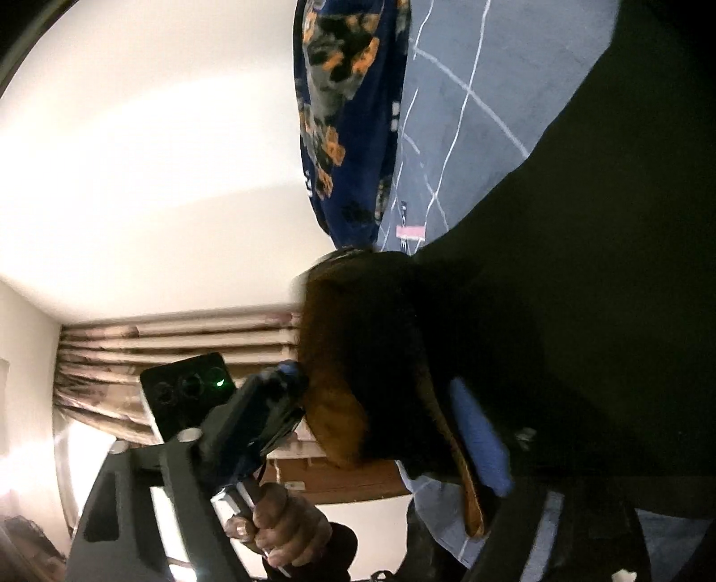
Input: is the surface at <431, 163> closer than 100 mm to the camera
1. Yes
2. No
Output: 2
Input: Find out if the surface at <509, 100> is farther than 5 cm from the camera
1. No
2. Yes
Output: 2
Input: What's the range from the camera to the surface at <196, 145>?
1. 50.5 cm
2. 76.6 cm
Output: 1
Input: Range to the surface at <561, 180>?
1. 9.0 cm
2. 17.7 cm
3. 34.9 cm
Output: 1
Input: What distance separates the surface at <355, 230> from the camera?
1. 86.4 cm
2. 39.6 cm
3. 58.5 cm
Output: 3
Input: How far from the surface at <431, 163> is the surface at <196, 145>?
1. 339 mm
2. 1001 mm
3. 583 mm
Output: 3
